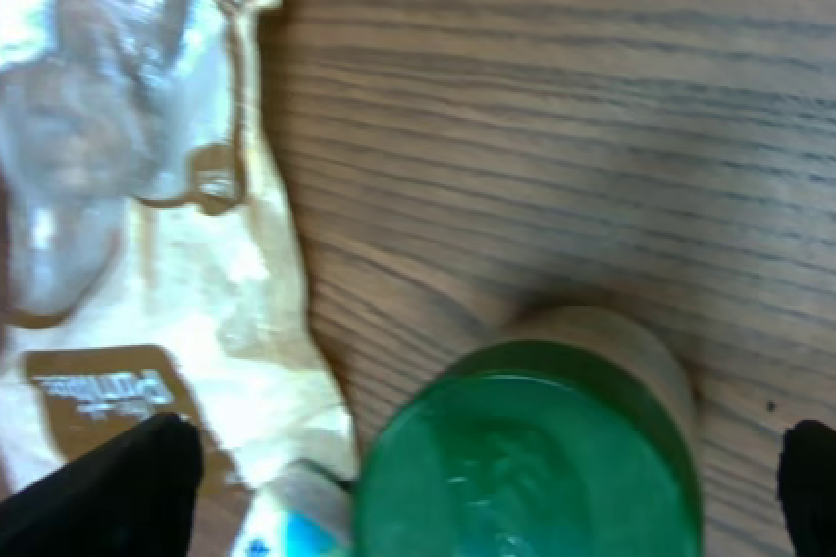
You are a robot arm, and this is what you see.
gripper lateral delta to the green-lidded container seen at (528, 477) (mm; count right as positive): 5
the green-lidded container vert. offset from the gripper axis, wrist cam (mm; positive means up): -14
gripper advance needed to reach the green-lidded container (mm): 8
